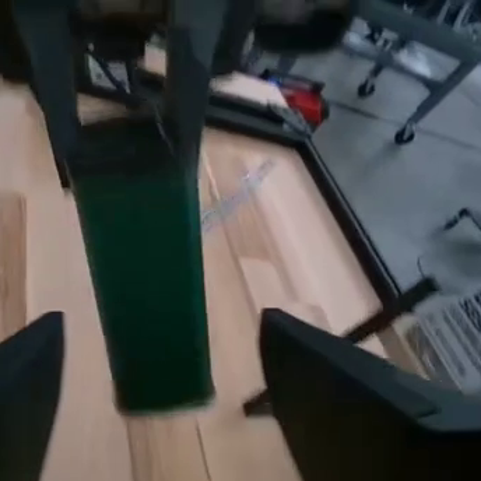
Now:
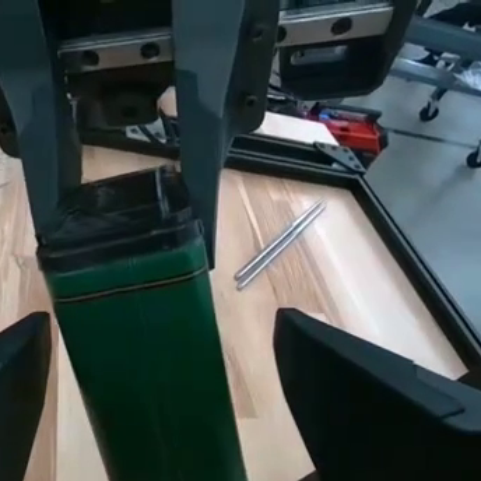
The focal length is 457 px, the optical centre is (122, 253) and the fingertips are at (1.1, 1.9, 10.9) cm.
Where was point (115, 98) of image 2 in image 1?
[109, 42]
